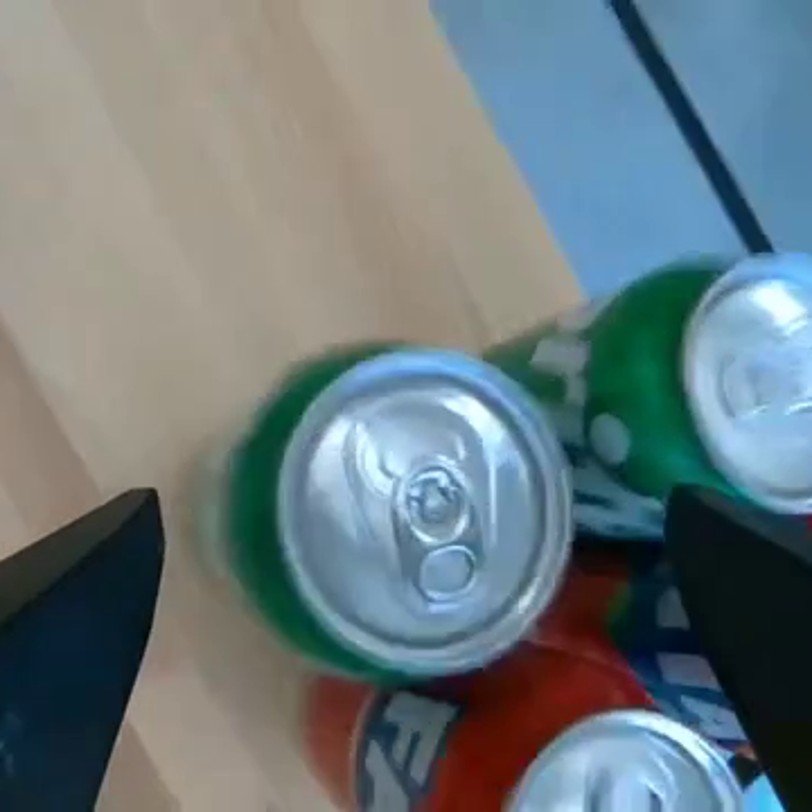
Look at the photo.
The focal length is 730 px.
Operator: Looking from the camera, where would a wedge on the red can at x=522, y=702 stop it from drifting sideways into the green Sprite can at x=707, y=382, left or right?
Robot: right
Operator: Suppose the image is mirrored top-to-bottom; is the green Sprite can at x=707, y=382 then positioned higher in it than the silver can at x=625, y=763?
Robot: no
Operator: Going by the picture, should the silver can at x=625, y=763 be shifted left or right to make it more off-centre?
Robot: right
Operator: Of the red can at x=522, y=702 or the green Sprite can at x=707, y=382, which would a left-moving sweep hit last?
Robot: the red can
Operator: With scissors working up from the picture's bottom, which of the green Sprite can at x=707, y=382 or the red can at x=522, y=702 do they reach first?
Robot: the red can
